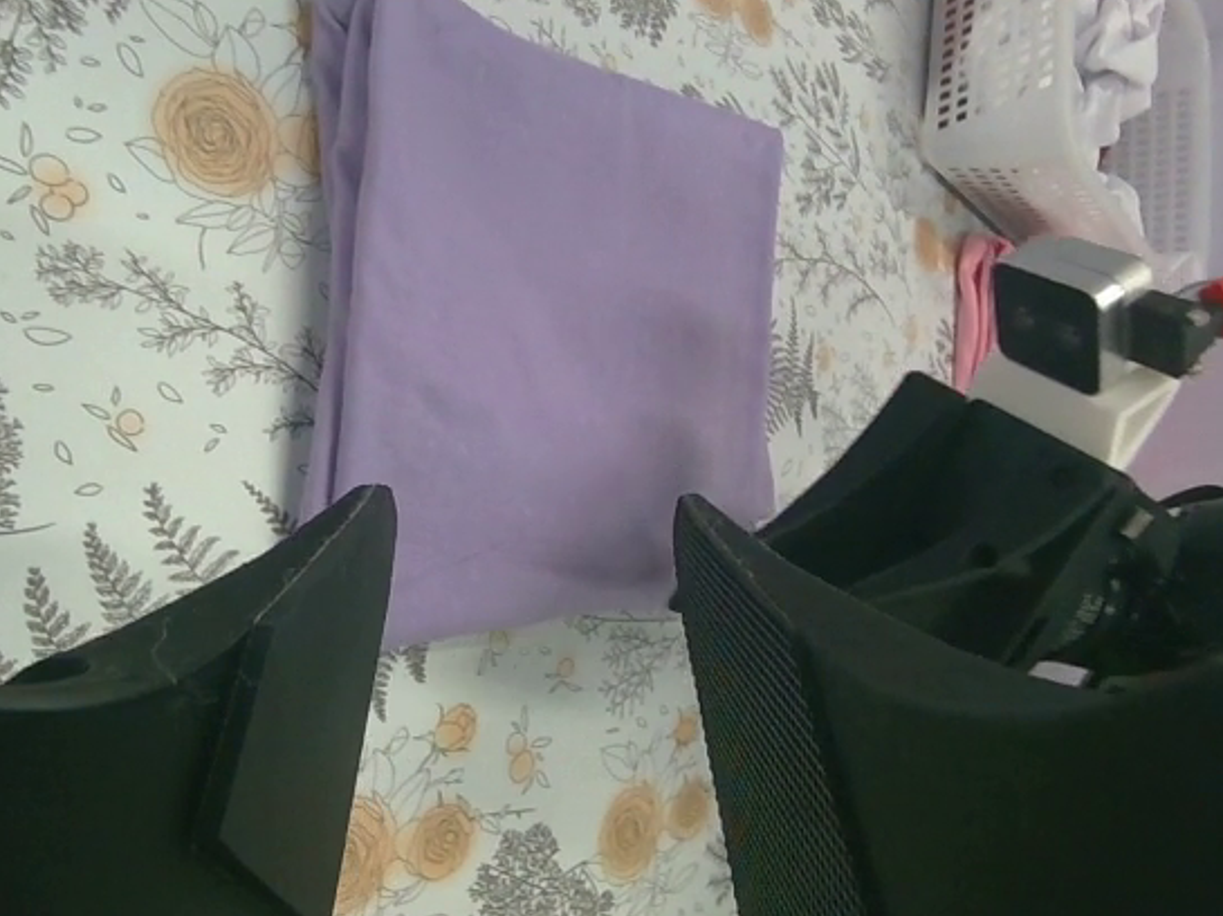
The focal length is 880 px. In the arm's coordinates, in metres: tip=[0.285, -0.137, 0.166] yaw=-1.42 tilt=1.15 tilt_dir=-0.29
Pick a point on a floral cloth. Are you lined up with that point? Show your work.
Floral cloth: pixel (81, 241)
Going straight down, the gripper lands at: (177, 499)
Offset right in the image ≈ -0.031 m
Offset up in the image ≈ 0.071 m
Image right, in the arm's axes = (cos(yaw), sin(yaw)) = (cos(-1.42), sin(-1.42)) = (0.150, -0.989)
Image up, in the arm's axes = (-sin(yaw), cos(yaw)) = (0.989, 0.150)
Move = offset right · image right + offset up · image up = -0.031 · (0.150, -0.989) + 0.071 · (0.989, 0.150) = (0.066, 0.041) m
Goal = tip + move = (0.285, -0.137) + (0.066, 0.041) = (0.351, -0.096) m
Length of the move = √(0.066² + 0.041²) = 0.078 m
Lined up (within 0.02 m)? 0.078 ≥ 0.02, so no
